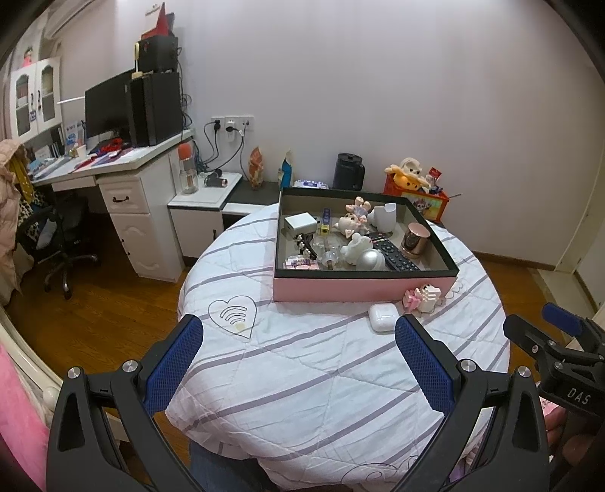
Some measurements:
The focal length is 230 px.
Using depth, how far is the spot at (107, 224) from the spot at (295, 182)? I need it in millimeters. -> 1725 mm
Identify whichever of the spot at (242, 375) and the spot at (254, 411) lies farther from the camera. -> The spot at (242, 375)
Along the viewing direction, how far away is the spot at (178, 267)? I need it in millimeters. -> 1220 mm
Depth estimate for the spot at (295, 182), please. I need it in millimeters. -> 1257 mm
